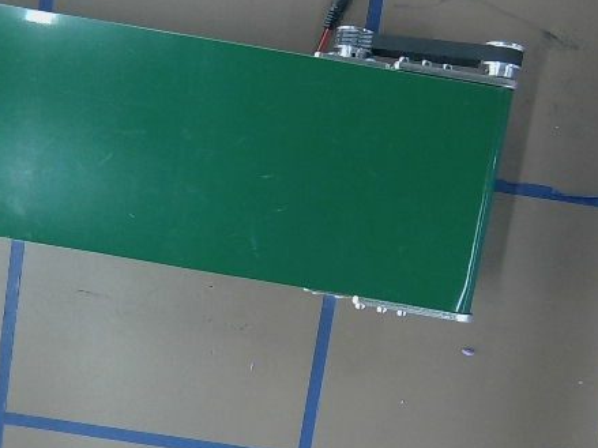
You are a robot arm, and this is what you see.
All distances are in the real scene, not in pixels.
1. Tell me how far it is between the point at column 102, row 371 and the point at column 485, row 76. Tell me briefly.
~0.356 m
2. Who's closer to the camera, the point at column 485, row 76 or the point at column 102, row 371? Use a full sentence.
The point at column 485, row 76 is closer to the camera.
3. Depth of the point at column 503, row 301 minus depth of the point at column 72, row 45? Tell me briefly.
0.089 m, approximately.
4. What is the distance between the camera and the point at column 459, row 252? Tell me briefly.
Somewhere near 0.412 m.
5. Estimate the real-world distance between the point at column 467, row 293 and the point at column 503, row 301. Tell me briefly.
0.086 m
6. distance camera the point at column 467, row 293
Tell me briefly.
Roughly 0.417 m from the viewpoint.
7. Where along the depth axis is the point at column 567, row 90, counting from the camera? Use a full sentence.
The camera is 0.475 m from the point at column 567, row 90.
